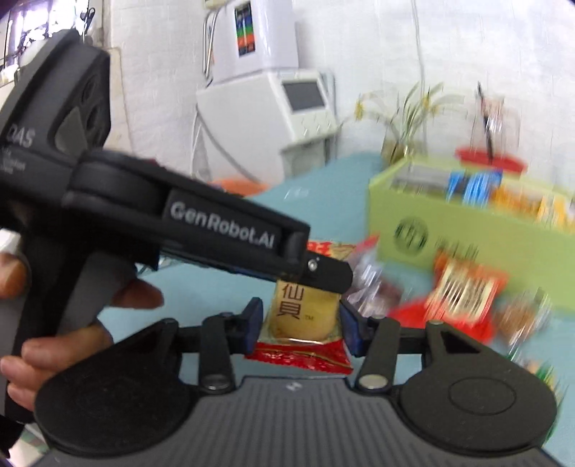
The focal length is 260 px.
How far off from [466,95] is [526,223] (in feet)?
1.821

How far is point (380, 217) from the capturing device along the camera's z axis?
280 mm

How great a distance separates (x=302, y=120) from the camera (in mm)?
701

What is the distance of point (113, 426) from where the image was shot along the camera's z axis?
33 mm

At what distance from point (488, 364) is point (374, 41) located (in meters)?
0.845

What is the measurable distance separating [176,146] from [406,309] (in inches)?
40.99

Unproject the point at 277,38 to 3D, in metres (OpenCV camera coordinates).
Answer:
(-0.057, -0.587, 0.622)

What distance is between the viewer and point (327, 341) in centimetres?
12.3

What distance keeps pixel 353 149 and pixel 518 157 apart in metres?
0.529

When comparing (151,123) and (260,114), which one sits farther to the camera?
(151,123)

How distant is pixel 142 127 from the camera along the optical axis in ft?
2.679

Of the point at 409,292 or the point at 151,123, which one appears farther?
the point at 151,123

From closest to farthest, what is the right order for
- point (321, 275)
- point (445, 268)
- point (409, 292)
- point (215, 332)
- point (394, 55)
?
point (215, 332)
point (321, 275)
point (445, 268)
point (409, 292)
point (394, 55)

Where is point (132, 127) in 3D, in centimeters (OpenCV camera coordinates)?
(-60.4, -40.8, 78.8)

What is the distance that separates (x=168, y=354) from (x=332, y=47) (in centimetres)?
91.9

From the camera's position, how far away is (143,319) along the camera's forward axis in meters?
0.255

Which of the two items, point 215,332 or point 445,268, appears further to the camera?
point 445,268

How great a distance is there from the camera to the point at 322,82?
2.500 ft

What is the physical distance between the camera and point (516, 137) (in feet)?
1.411

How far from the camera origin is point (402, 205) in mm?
258

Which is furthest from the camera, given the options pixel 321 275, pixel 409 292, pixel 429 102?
pixel 429 102

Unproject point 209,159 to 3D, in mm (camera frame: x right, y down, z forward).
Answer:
(-344, -311, 981)

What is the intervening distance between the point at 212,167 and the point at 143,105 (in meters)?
0.383
